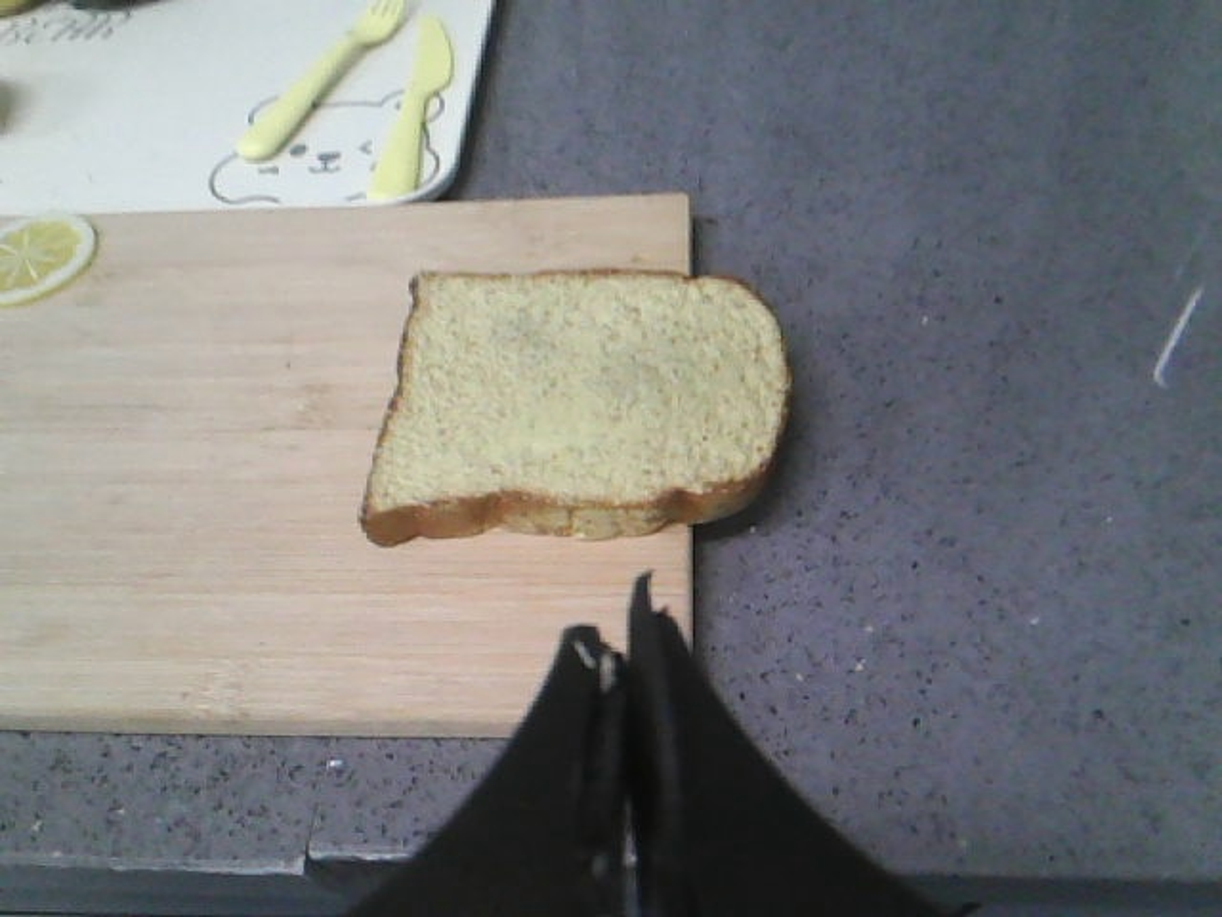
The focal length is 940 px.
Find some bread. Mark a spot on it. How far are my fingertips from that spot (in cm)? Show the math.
Where the fingertips would meet: at (629, 694), depth ≈ 11.7 cm
Bread: at (596, 402), depth ≈ 32.6 cm
Ahead = object depth − fingertip depth = 32.6 − 11.7 = 20.9 cm
Right of the fingertips ≈ -0.6 cm
Down from the fingertips ≈ -4.4 cm
Distance = √(ahead² + right² + down²) = √(20.9² + (-0.6)² + (-4.4)²) = 21.4 cm
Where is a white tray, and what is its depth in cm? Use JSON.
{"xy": [128, 104], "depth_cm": 51.5}
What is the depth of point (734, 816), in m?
0.072
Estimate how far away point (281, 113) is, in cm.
48.2
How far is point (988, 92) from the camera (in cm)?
46.4
